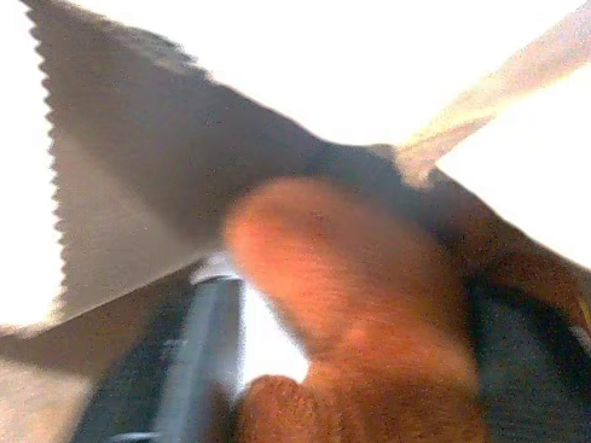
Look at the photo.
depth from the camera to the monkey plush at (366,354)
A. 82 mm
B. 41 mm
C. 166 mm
A. 82 mm
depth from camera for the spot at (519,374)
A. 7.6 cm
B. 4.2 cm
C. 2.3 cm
A. 7.6 cm
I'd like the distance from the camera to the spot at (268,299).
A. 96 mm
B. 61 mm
A. 96 mm
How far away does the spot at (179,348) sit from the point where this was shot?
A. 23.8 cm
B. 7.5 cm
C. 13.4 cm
B. 7.5 cm
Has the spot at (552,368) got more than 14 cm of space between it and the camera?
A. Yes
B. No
B. No
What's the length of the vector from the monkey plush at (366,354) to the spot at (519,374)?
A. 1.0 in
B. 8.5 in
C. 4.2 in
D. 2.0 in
A. 1.0 in
